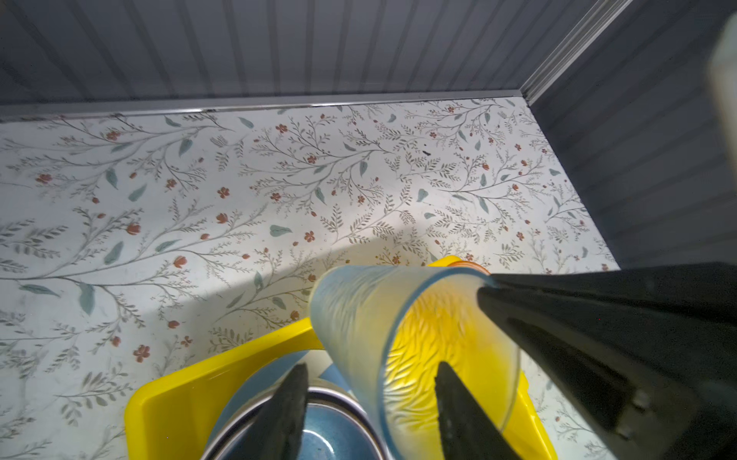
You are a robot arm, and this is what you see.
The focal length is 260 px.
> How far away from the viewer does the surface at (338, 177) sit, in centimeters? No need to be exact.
45 cm.
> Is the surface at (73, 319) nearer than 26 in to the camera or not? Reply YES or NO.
YES.
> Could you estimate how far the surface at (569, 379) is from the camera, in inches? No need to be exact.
4 in.
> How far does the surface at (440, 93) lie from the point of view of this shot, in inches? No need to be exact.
24 in.
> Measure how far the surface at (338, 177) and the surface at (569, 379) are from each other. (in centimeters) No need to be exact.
39 cm.
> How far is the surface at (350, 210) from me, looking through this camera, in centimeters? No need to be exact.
43 cm.
